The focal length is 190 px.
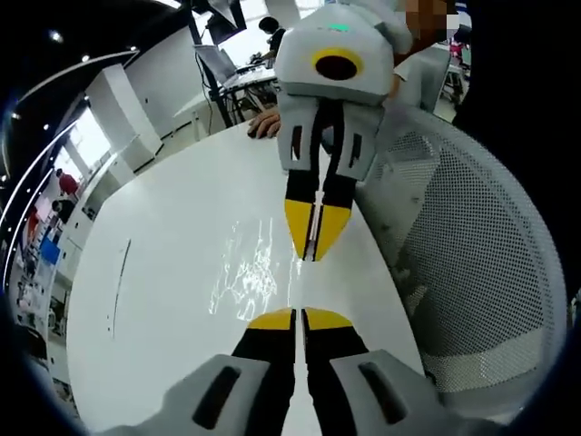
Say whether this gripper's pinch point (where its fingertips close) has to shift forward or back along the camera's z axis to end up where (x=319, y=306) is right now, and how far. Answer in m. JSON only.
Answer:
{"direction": "forward", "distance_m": 0.100}

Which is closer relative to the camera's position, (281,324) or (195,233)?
(281,324)

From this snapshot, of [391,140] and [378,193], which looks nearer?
[391,140]

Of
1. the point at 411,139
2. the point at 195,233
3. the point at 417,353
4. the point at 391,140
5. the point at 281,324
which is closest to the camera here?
the point at 281,324

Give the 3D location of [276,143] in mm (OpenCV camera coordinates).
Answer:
(-52, -201, 490)

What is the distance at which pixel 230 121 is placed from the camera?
83.3 cm

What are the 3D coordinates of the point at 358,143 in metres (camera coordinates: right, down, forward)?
(0.048, -0.057, 0.134)

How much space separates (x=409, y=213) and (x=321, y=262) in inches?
5.59

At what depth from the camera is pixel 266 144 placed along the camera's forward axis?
1.641 ft

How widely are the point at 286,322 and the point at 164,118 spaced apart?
5222 mm

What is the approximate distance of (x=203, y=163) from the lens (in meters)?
0.533

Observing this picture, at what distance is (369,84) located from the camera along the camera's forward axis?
0.303ft

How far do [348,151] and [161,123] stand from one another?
5.229m

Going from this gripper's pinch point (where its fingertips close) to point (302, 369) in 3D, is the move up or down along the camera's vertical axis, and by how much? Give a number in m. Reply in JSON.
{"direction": "down", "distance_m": 0.129}

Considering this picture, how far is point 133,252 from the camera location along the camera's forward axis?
37.0cm

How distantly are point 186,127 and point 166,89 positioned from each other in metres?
1.180

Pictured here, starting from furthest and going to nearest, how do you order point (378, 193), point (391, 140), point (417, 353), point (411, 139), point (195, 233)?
1. point (195, 233)
2. point (378, 193)
3. point (391, 140)
4. point (411, 139)
5. point (417, 353)

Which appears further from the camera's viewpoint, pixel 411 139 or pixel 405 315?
pixel 411 139

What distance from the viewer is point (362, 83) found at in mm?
93

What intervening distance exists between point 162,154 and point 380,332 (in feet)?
14.071

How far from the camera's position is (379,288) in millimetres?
217

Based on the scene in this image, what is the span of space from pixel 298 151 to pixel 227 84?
2.375ft

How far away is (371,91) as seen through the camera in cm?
9.7

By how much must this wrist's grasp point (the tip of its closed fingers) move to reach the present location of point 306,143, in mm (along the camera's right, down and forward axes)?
(11, -108, 14)

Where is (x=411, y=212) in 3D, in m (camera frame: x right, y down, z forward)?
(0.159, -0.009, 0.228)

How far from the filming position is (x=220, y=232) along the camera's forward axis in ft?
1.115

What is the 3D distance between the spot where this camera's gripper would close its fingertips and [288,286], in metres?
0.133
